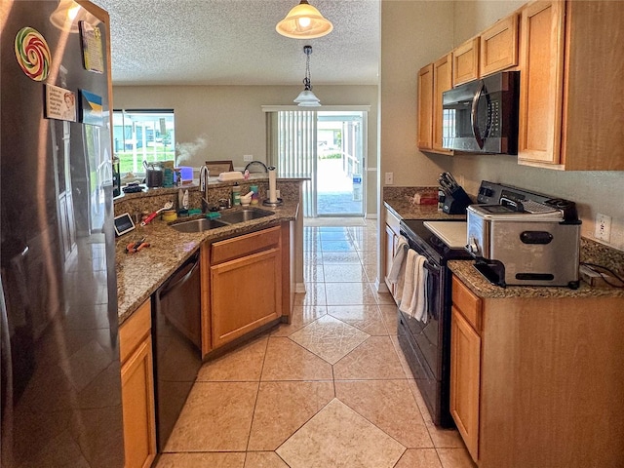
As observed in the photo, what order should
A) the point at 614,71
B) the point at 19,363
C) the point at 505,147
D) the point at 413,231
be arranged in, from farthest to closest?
the point at 413,231
the point at 505,147
the point at 614,71
the point at 19,363

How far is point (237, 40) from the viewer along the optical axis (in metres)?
5.04

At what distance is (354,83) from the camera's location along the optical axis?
26.1ft

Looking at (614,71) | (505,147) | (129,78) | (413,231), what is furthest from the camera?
(129,78)

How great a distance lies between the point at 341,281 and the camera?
15.5 feet

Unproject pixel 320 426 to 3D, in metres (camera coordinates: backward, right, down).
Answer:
(-2.28, 0.04, 0.94)

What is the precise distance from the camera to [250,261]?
303 cm

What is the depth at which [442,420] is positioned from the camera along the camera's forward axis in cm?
225

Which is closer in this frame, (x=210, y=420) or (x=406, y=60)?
(x=210, y=420)

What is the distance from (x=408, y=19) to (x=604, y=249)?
9.10 ft

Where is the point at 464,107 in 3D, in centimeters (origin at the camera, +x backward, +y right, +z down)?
(-265, 87, -72)

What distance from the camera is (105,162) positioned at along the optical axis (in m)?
1.24

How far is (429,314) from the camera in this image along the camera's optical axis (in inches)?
91.7

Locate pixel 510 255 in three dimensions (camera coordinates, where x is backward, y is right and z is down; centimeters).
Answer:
(-174, 74, 8)

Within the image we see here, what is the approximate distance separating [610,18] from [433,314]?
4.57 feet

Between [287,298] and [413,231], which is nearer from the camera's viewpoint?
[413,231]

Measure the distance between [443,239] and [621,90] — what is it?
1035mm

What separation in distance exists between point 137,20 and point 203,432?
3.83 m

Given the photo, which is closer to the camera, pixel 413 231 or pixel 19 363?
pixel 19 363

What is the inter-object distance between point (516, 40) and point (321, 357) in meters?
2.11

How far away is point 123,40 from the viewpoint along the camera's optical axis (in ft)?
16.5

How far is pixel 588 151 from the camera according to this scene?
1.70m

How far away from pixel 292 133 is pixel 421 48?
4.40 metres
